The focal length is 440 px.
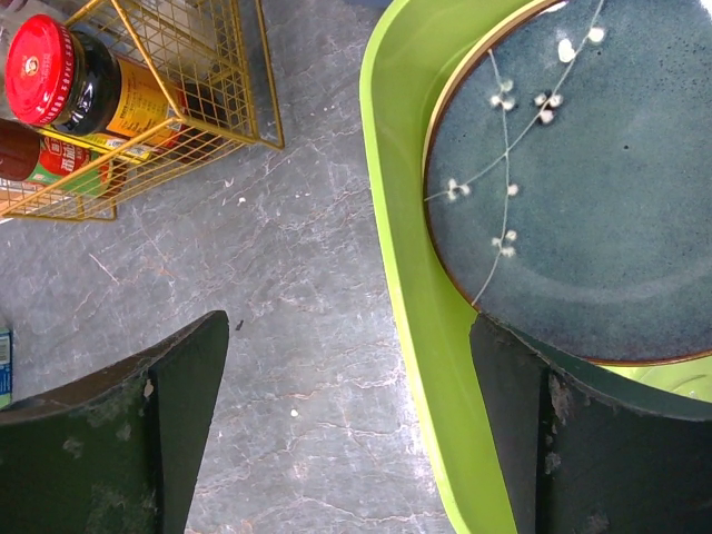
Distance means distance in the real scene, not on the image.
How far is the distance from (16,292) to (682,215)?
77.3 cm

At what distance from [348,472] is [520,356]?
30.2cm

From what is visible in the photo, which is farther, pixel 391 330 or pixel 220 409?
pixel 220 409

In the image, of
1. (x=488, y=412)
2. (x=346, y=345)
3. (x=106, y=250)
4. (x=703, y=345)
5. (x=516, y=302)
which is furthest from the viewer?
(x=106, y=250)

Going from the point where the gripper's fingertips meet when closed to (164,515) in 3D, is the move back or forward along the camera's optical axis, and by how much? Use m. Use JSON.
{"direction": "back", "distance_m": 0.051}

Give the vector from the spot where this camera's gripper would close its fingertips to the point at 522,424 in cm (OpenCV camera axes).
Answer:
(4.3, 2.0, -4.4)

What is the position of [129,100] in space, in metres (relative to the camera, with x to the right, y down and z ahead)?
(-0.151, -0.112, 0.290)

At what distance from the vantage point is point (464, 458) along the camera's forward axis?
0.255 metres

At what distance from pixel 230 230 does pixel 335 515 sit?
0.274 m

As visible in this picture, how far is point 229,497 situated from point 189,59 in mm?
403

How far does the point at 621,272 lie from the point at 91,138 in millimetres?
395

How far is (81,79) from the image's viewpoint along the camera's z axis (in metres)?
0.261

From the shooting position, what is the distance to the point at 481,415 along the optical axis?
0.914 feet

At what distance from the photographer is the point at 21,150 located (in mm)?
351

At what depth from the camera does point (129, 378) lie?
3.51 inches

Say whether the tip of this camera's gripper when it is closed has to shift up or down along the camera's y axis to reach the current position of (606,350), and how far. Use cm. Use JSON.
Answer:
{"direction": "down", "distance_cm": 2.6}

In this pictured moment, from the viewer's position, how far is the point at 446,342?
0.894 ft

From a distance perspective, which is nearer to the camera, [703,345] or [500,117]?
[703,345]

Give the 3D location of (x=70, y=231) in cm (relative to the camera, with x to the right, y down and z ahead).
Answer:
(-36.4, -4.6, 55.3)

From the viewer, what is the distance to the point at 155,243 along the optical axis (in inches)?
18.69

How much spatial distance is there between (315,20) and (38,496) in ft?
1.301

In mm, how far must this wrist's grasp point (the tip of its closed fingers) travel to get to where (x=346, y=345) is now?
218

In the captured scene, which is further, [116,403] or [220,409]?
[220,409]

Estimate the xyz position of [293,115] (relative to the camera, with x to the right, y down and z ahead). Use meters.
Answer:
(-0.054, -0.135, 0.385)

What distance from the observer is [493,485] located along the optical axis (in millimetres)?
261

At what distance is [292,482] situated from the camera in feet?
1.286

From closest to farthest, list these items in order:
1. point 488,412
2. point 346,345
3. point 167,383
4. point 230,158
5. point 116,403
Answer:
point 116,403
point 167,383
point 488,412
point 346,345
point 230,158
